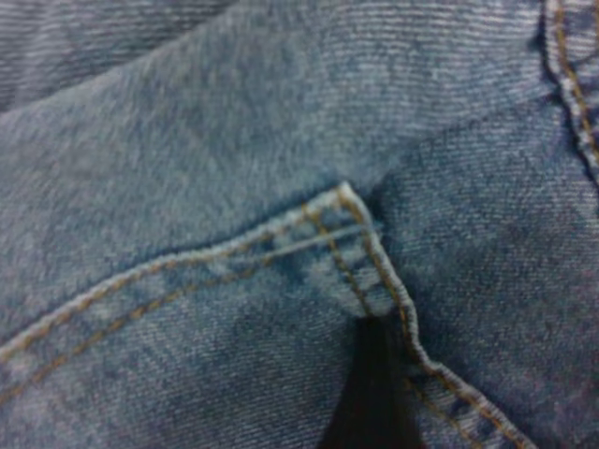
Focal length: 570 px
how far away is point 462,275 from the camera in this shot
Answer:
11.5cm.
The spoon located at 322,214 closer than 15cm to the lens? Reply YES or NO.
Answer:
I can't see the spoon here.
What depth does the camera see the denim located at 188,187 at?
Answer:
10.9cm.
